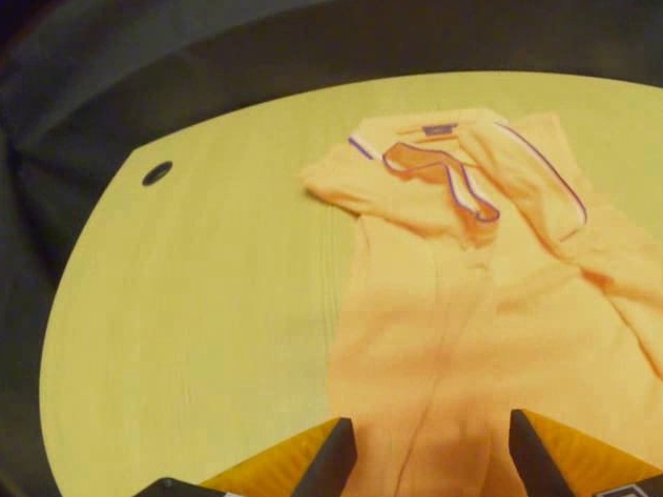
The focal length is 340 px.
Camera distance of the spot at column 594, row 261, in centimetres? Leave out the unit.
20
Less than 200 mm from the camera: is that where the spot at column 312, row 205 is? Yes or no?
no
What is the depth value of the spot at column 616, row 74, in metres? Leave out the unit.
0.41
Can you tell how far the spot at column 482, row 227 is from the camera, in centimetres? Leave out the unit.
24
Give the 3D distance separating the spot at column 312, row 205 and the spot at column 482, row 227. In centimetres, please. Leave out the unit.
17
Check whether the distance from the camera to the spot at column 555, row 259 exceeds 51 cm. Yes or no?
no
